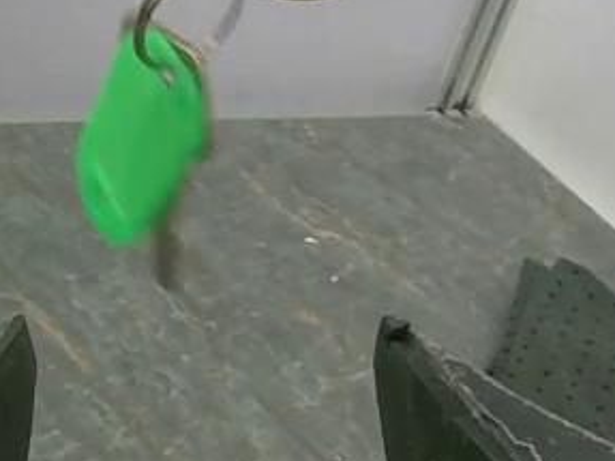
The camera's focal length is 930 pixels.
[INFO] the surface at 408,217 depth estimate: 80.4 centimeters
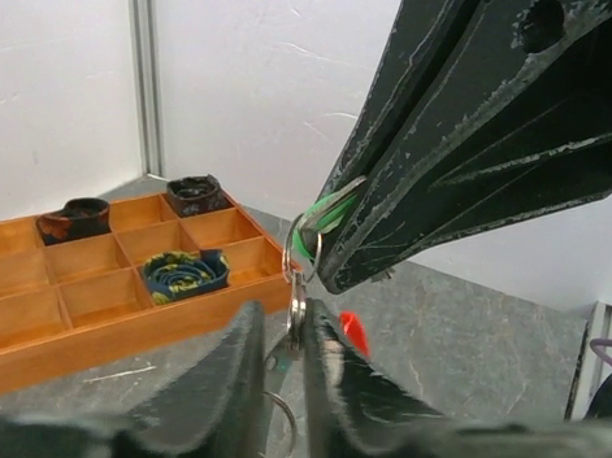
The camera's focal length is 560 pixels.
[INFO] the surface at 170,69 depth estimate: 89.7 centimeters
